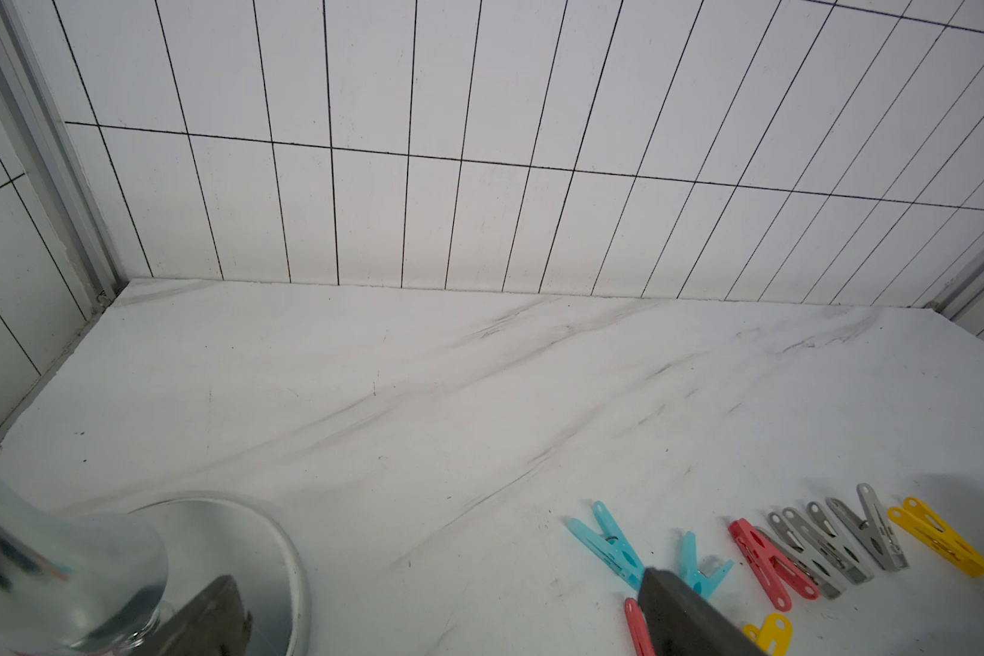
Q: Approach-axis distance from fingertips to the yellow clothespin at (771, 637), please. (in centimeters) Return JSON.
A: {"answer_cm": 8.2}
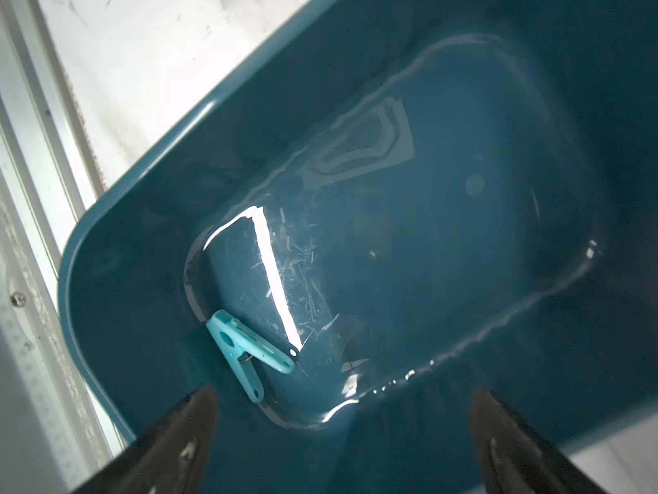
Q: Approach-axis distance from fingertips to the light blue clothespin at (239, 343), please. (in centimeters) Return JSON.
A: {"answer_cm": 5.8}
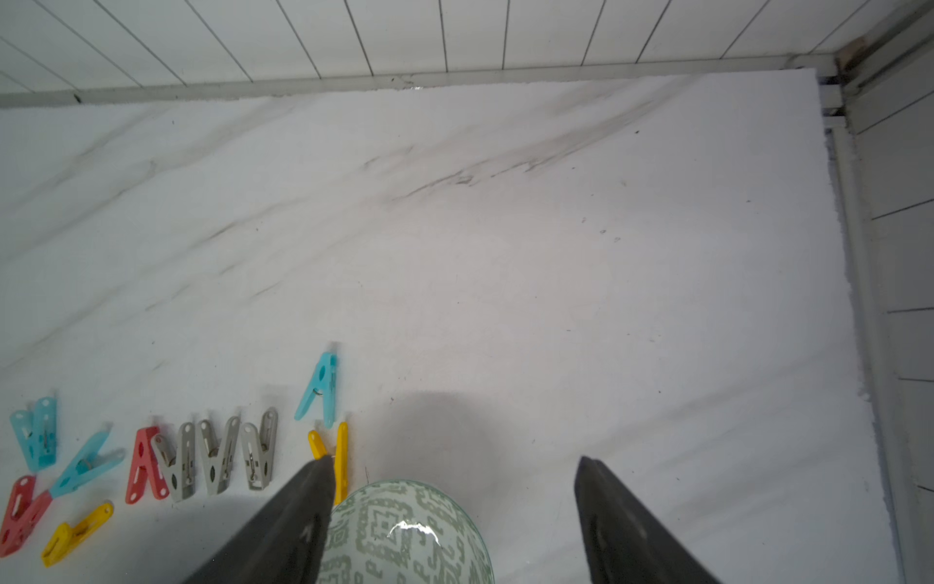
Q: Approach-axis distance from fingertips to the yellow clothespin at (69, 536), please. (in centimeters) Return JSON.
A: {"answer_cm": 9.2}
